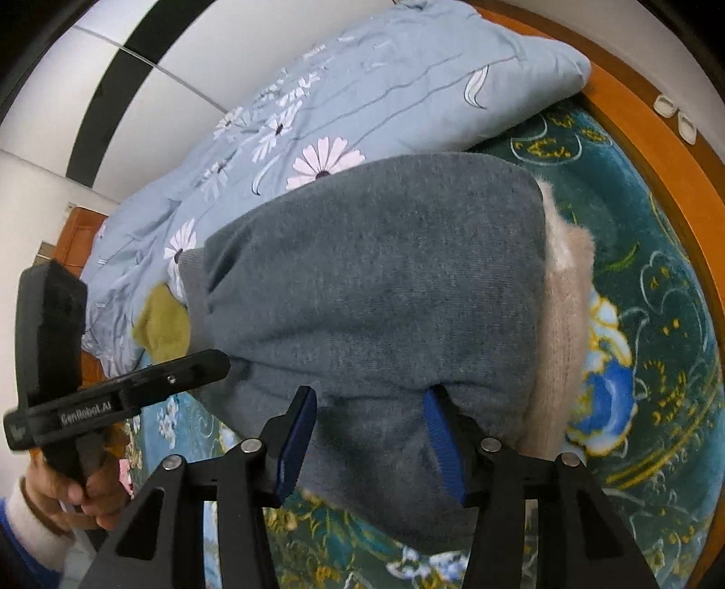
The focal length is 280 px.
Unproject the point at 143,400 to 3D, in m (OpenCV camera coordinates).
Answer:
(-0.115, 0.043, 0.105)

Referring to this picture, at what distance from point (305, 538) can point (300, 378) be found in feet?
1.085

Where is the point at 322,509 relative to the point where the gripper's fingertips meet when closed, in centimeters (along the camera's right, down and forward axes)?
(-5.7, 21.4, 16.7)

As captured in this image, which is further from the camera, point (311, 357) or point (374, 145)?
point (374, 145)

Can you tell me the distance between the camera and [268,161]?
0.437 metres

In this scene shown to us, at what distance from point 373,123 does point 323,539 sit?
0.576 m

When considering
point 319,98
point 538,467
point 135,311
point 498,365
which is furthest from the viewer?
point 135,311

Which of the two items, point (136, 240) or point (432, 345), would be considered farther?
point (136, 240)

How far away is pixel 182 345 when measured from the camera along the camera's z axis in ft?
1.834

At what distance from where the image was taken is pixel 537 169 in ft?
0.814

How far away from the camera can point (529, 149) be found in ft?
0.841

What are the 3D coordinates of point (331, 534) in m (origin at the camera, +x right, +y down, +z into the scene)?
(-0.043, 0.283, 0.279)

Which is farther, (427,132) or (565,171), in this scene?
(427,132)

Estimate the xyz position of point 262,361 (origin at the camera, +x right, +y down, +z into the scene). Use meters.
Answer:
(-0.057, 0.025, 0.145)

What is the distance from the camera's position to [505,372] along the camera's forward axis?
3.72 inches

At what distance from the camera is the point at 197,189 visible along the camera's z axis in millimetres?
672

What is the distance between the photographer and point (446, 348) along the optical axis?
10.1 centimetres

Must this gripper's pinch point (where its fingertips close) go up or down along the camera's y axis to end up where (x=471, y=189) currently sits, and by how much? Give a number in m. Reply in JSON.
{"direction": "up", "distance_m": 0.088}

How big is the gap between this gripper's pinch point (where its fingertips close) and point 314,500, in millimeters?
279

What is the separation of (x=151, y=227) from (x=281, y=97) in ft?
2.329

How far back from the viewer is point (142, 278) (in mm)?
732

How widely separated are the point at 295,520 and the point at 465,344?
379mm

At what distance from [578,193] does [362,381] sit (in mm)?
304

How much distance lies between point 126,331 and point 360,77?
1.149m

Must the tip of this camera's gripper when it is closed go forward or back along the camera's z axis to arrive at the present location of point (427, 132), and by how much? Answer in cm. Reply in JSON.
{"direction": "forward", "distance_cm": 15.2}

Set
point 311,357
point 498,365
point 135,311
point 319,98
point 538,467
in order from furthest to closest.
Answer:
point 135,311
point 319,98
point 311,357
point 498,365
point 538,467

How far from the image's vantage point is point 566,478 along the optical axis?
0.174 feet
